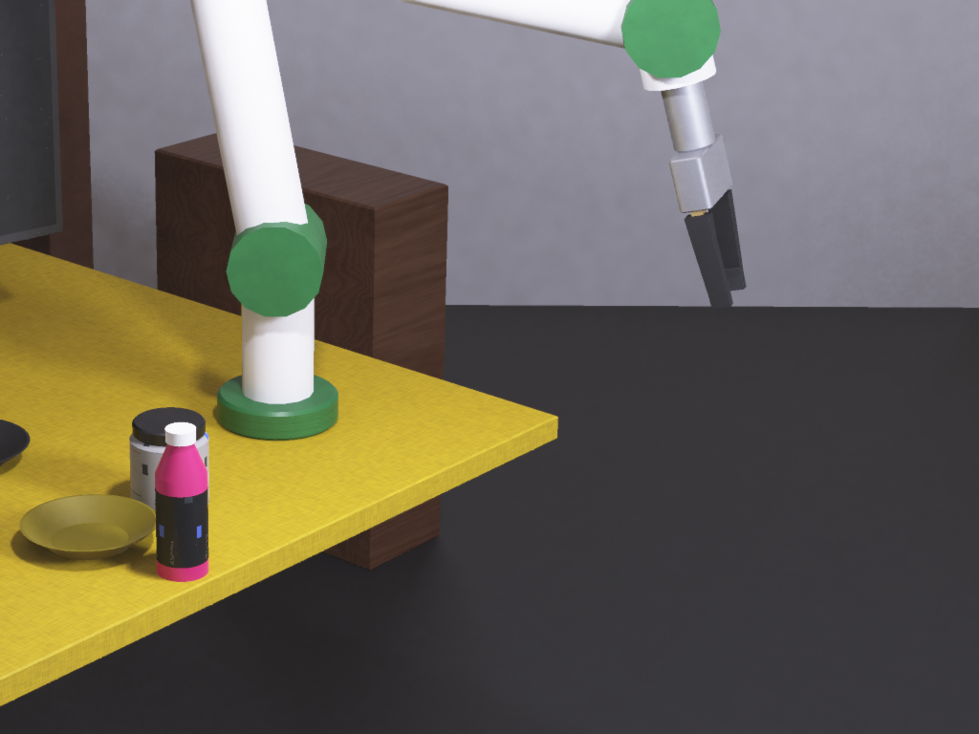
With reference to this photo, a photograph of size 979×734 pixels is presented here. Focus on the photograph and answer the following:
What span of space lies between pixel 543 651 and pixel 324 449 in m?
1.32

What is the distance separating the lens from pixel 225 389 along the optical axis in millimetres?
2751

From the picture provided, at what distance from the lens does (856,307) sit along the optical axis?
18.287 ft

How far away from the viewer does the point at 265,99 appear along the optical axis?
2.59 metres

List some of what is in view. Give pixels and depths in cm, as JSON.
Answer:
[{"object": "plate", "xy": [89, 525], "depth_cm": 246.7}]

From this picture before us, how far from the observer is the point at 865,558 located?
429.2cm

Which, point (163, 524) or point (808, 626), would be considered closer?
point (163, 524)

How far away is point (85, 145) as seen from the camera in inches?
160.25

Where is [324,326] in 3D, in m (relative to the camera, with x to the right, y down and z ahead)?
(-0.283, -0.070, 4.085)

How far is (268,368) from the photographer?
2699 mm

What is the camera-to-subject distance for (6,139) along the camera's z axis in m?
2.82

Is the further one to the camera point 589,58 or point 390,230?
point 589,58

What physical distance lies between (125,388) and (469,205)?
2638 millimetres

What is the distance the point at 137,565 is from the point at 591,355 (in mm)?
2897

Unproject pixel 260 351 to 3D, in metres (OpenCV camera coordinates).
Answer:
(-0.259, -0.018, 2.695)

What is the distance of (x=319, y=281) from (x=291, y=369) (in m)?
0.12

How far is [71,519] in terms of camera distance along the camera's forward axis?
247.0cm

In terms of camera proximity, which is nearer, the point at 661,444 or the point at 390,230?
the point at 390,230
